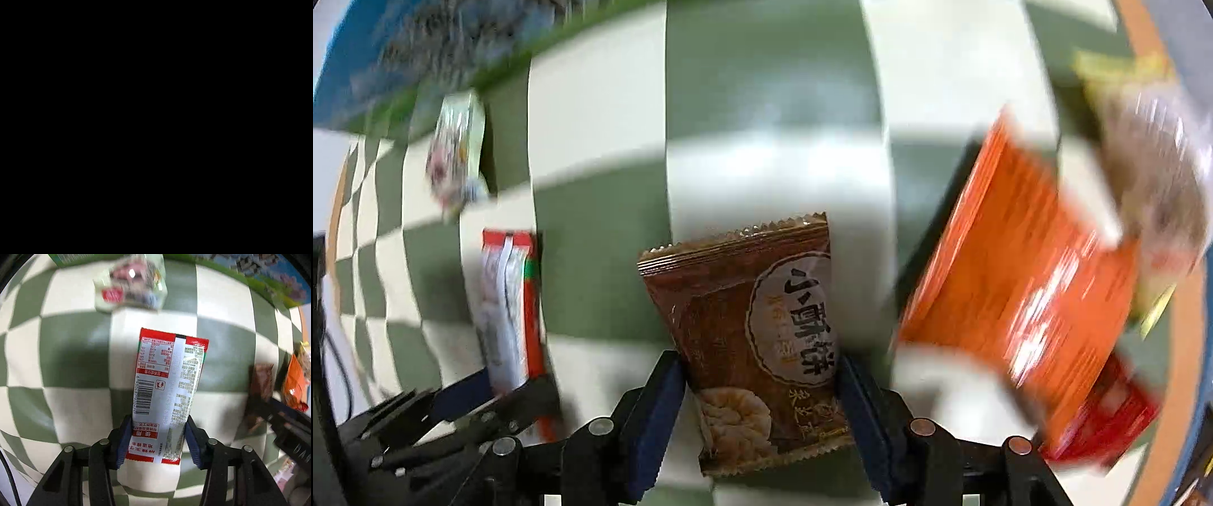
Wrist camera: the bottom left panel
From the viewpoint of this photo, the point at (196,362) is 4 inches away.
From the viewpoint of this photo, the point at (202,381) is 4 inches away.
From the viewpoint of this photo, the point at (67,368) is 4 inches away.
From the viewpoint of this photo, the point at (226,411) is 5 inches away.
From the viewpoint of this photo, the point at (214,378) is 4 inches away.
